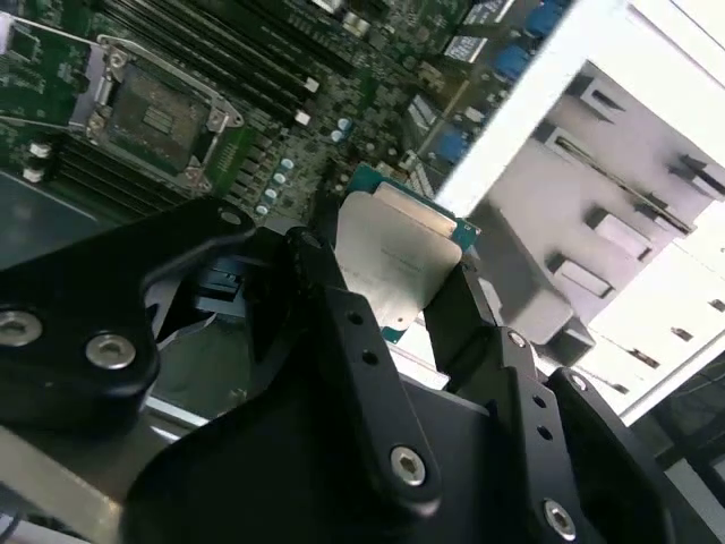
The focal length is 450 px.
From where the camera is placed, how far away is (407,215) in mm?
138

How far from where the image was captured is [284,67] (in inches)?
11.75

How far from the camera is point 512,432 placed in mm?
82

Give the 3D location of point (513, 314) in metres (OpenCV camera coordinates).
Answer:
(0.082, 0.024, 0.241)

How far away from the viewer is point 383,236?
0.459 feet

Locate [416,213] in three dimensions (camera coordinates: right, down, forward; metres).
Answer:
(0.017, -0.017, 0.139)

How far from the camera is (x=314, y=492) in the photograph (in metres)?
0.061

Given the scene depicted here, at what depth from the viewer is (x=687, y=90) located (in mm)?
317

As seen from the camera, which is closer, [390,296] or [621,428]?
[621,428]

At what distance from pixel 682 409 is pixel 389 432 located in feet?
6.199

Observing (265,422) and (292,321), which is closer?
(265,422)

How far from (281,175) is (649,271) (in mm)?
324

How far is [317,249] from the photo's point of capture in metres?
0.109

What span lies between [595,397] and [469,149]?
0.102 metres

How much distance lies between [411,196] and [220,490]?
0.102 metres

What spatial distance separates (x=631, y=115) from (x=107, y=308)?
36.7 cm

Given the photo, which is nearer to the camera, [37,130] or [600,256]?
[37,130]

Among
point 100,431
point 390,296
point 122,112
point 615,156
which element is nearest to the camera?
point 100,431

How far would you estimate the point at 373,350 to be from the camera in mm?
80

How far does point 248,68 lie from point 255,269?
24.2cm

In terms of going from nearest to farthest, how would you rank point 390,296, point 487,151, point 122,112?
point 390,296 → point 487,151 → point 122,112

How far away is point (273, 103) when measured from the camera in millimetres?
309

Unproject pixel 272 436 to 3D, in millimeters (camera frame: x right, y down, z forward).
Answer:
(-13, 25, 66)
